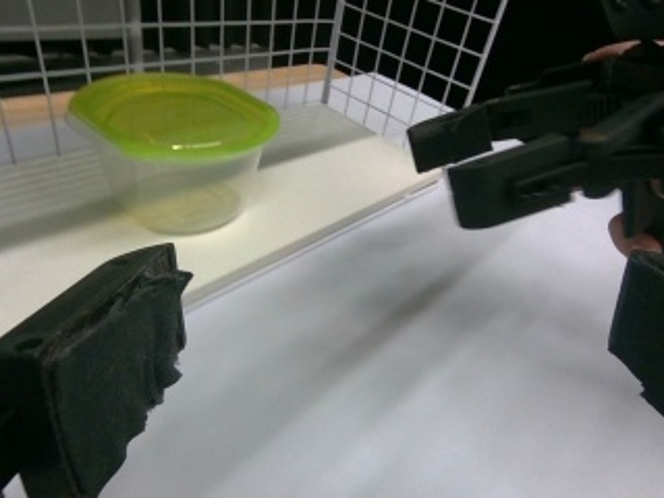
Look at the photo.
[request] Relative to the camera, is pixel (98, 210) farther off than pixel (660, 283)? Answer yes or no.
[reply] yes
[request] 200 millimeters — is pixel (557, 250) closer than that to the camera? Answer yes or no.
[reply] no
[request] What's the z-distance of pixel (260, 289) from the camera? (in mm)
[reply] 268
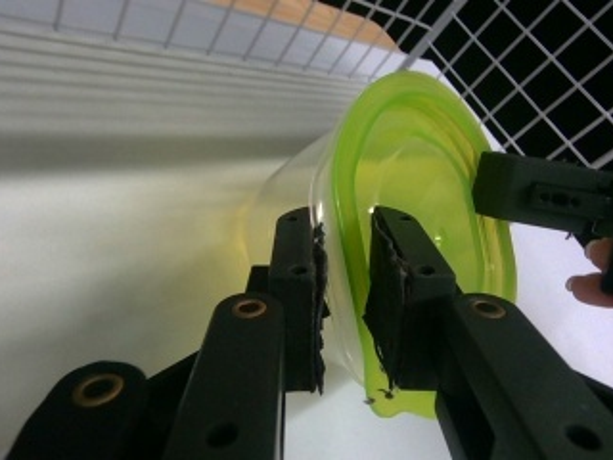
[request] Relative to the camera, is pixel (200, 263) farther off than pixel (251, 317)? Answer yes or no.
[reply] yes
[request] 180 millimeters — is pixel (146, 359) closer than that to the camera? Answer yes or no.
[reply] yes
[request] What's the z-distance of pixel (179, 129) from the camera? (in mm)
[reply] 187
